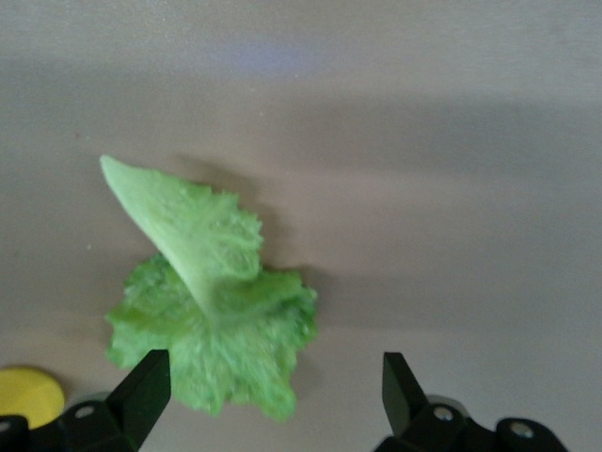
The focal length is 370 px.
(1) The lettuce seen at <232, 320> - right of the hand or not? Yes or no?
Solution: No
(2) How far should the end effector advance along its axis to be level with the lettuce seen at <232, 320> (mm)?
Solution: 23
